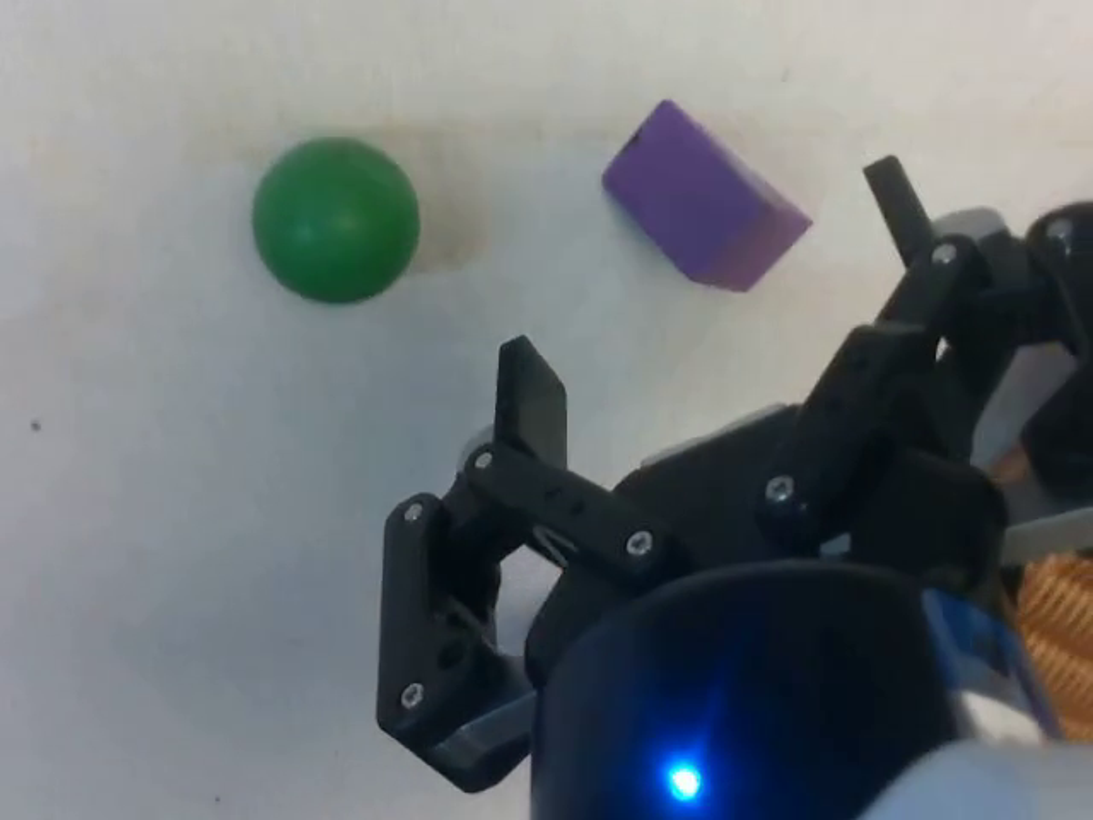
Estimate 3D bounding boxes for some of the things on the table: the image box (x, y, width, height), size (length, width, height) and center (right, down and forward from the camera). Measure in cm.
green ball: [253, 138, 167, 164], [4.0, 3.7, 4.1], [-5.5, -5.4, 28.0] cm
purple block: [603, 101, 208, 189], [5.3, 3.0, 3.3], [4.5, -5.5, 28.6] cm

